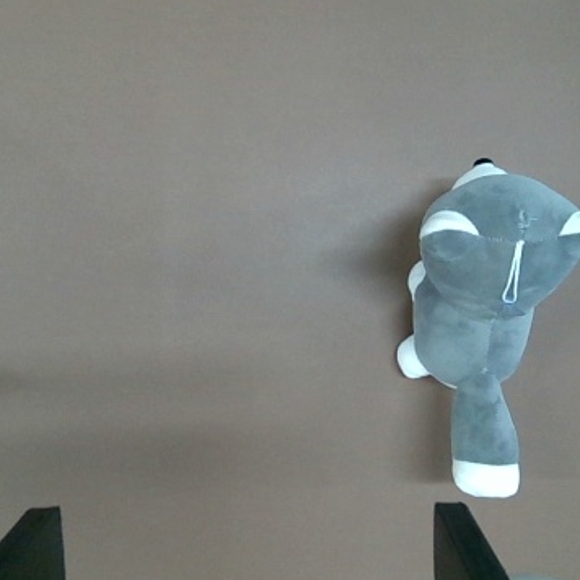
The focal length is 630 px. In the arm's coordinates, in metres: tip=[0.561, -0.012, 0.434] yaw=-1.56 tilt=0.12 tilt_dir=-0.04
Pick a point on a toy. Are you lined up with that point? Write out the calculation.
Toy: pixel (502, 238)
Where the gripper would land: (272, 350)
Gap right in the image: about 0.168 m
Gap up in the image: about 0.093 m
Image right, in the arm's axes = (cos(yaw), sin(yaw)) = (cos(-1.56), sin(-1.56)) = (0.011, -1.000)
Image up, in the arm's axes = (-sin(yaw), cos(yaw)) = (1.000, 0.011)
Move = gap right * image right + gap up * image up = 0.168 * (0.011, -1.000) + 0.093 * (1.000, 0.011) = (0.095, -0.167) m
New position = tip + move = (0.561, -0.012) + (0.095, -0.167) = (0.656, -0.179) m
Distance to move = sqrt(0.095^2 + (-0.167)^2) = 0.192 m
Lined up (within 0.02 m)? 0.192 >= 0.02, so no
